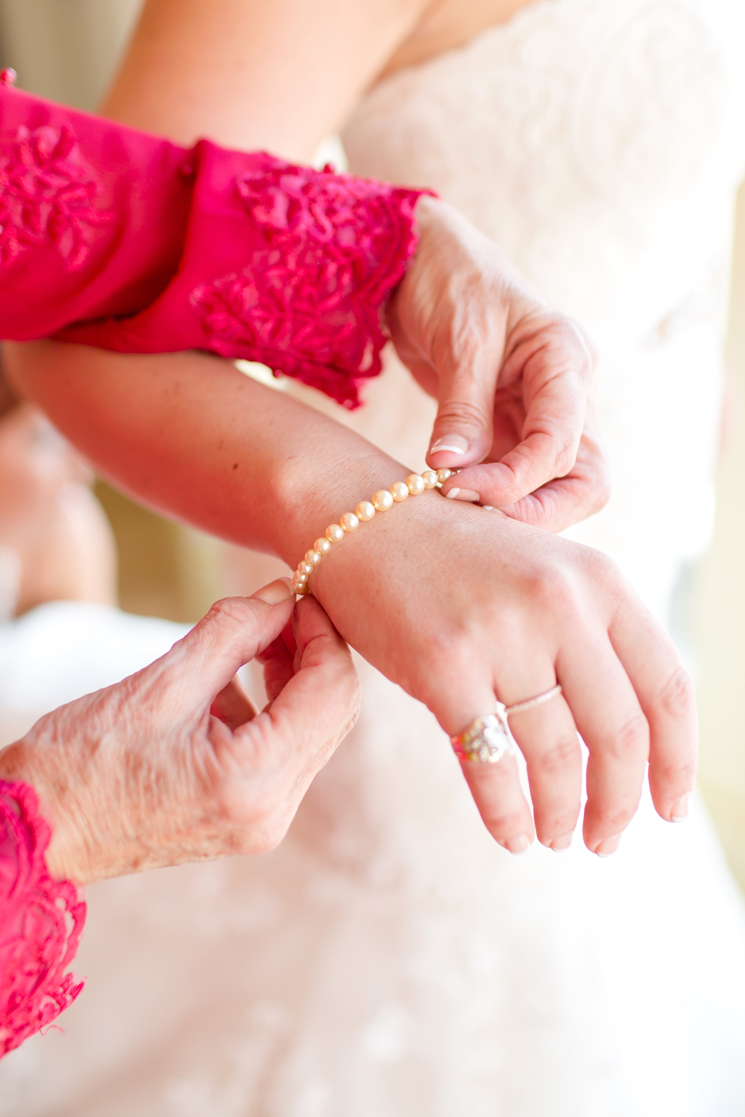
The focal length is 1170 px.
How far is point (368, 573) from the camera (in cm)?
35.0
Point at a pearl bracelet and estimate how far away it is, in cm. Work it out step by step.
Location: (363, 517)
Edges: (291, 583), (453, 469)
Size in pixels = √((453 - 291)² + (583 - 469)²) = 198 px
Real size ≈ 6.2 cm
Depth = focal length · real size / size in pixels = 1170 · 6.2 / 198 = 36.6 cm
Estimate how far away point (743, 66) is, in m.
0.493
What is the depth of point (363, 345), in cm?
43.6
